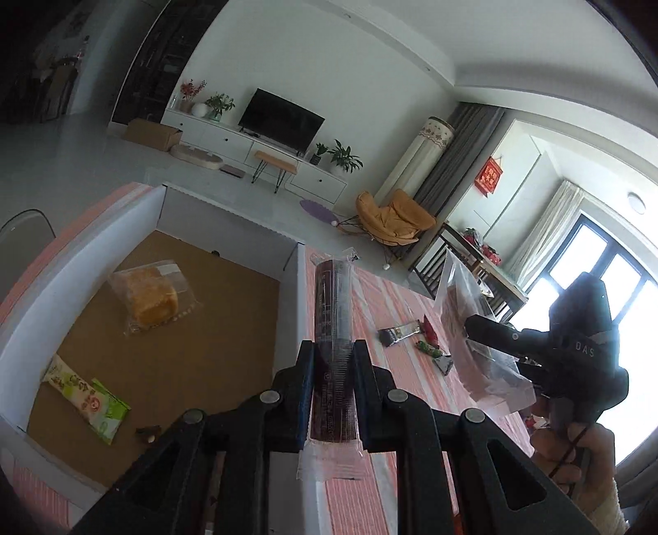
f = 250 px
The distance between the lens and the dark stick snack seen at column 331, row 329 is 5 inches.
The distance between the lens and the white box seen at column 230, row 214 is 17 inches.
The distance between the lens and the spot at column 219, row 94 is 81 inches.
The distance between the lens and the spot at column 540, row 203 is 99 inches.
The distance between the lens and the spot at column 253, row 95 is 86 inches.
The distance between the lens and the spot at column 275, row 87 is 85 inches.
